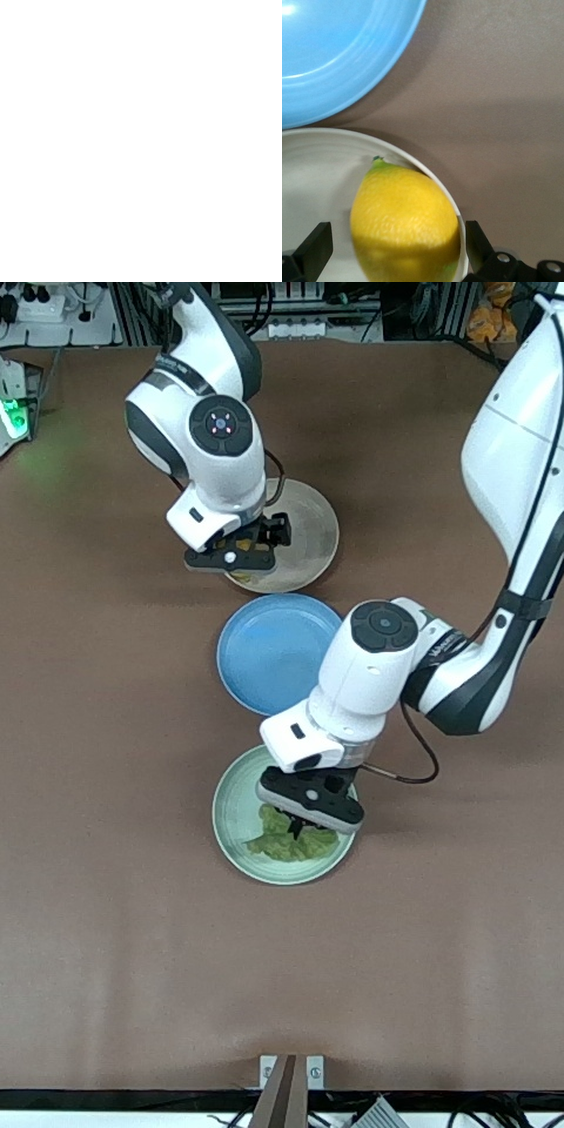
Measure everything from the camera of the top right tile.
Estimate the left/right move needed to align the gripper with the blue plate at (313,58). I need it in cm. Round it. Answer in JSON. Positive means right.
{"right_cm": -6}
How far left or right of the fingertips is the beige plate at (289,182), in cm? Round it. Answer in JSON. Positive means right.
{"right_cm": -8}
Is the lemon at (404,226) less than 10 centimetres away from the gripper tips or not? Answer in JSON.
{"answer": true}
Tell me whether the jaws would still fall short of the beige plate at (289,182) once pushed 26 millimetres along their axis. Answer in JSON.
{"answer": false}
